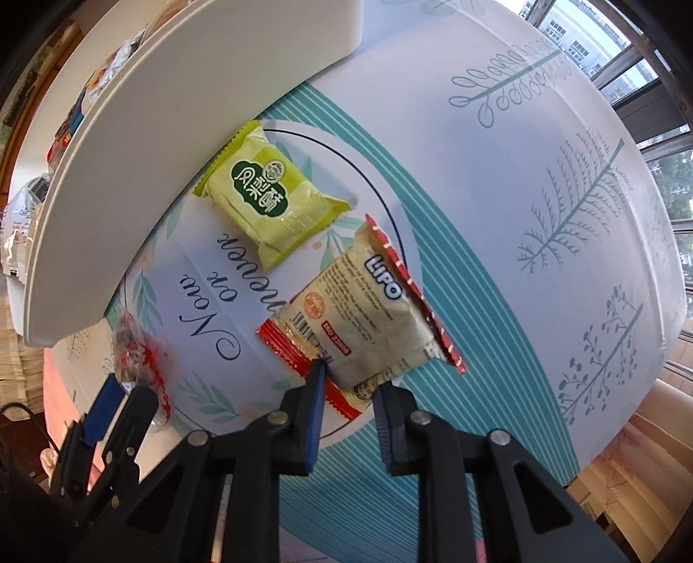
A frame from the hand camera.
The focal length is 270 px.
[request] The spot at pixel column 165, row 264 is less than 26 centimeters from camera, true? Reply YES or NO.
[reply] YES
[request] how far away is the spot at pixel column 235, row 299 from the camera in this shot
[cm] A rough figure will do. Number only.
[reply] 13
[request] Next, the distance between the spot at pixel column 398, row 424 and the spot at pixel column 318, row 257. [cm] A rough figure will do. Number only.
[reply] 8
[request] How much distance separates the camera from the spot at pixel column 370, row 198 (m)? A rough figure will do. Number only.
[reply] 0.11
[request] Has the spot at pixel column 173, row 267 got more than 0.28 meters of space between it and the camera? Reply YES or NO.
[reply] NO
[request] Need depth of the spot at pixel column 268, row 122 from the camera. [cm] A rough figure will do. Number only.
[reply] 11
